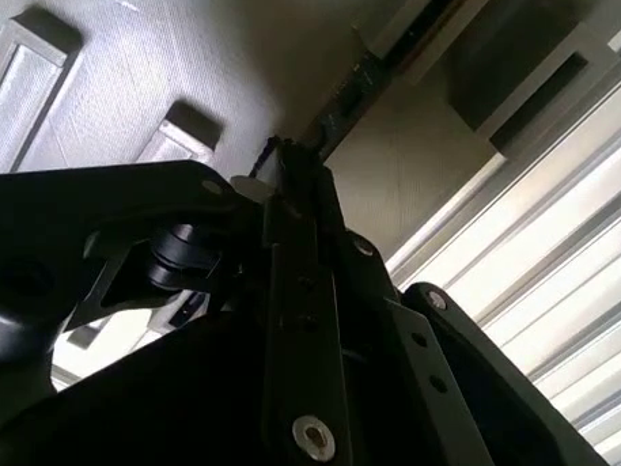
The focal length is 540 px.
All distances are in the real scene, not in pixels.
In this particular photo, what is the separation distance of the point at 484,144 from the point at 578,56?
0.039 meters

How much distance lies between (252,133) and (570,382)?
0.568ft

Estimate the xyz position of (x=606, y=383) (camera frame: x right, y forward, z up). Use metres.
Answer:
(0.124, 0.236, -0.063)

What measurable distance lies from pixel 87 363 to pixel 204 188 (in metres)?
0.146

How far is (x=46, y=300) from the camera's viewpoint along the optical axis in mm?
67

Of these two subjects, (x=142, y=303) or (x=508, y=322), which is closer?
(x=142, y=303)

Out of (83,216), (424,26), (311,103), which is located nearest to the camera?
(83,216)

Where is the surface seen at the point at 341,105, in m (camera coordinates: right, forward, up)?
(0.009, 0.155, 0.037)

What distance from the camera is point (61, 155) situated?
15.9 cm

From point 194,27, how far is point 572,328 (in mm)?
180

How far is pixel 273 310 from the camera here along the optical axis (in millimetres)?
82

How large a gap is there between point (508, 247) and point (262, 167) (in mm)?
96

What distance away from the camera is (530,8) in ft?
0.474

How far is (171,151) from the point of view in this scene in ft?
0.504

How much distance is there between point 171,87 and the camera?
0.151 metres

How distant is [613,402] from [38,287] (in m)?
0.249

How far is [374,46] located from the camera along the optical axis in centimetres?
12.8

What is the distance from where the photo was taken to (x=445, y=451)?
71mm

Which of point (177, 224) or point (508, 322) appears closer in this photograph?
point (177, 224)

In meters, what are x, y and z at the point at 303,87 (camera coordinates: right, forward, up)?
(-0.002, 0.153, 0.042)

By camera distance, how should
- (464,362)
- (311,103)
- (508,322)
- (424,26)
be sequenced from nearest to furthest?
(464,362) → (424,26) → (311,103) → (508,322)

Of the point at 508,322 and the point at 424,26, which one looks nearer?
the point at 424,26

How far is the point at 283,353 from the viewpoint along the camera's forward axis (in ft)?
0.244
